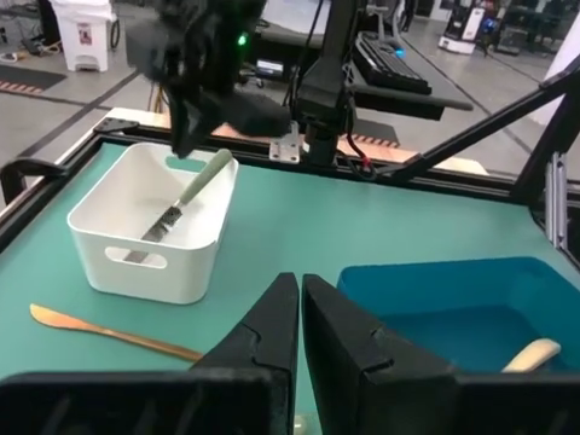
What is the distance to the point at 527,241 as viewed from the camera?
610 mm

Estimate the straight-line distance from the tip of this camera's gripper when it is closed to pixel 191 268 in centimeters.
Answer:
27.1

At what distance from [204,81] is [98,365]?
26.2cm

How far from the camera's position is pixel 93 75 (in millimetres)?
3336

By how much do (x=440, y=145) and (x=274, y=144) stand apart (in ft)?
0.913

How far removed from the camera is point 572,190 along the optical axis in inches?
30.32

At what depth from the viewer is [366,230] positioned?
56.0cm

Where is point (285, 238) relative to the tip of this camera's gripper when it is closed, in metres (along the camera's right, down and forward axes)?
(-0.009, 0.008, 0.403)

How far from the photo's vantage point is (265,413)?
0.035m

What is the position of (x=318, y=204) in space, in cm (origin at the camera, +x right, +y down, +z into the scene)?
(4.1, -1.9, 59.4)

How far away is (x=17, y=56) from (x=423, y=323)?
428.7 centimetres

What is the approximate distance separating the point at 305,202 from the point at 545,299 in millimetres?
318

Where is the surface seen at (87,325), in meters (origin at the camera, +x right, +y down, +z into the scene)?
(-0.189, 0.101, 0.350)

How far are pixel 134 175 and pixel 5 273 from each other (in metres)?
0.176

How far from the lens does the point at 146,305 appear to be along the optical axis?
38.5 cm

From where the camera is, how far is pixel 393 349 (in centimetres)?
6.5

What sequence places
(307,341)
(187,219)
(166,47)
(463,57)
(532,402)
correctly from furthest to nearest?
(463,57) → (187,219) → (166,47) → (307,341) → (532,402)

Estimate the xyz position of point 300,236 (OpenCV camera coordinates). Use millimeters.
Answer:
(13, 25, 523)

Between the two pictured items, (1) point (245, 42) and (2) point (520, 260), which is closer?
(1) point (245, 42)

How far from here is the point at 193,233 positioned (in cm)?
48.4

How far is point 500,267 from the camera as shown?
0.452m

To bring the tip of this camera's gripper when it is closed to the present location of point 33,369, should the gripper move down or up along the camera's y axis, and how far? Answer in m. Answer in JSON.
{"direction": "down", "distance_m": 0.106}

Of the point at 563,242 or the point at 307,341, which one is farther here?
the point at 563,242

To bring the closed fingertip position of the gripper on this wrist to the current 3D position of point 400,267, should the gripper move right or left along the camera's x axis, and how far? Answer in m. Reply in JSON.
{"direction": "right", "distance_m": 0.108}

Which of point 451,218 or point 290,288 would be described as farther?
point 451,218

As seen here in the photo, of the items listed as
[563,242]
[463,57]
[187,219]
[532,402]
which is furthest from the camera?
[463,57]

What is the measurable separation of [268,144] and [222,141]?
8.3 cm
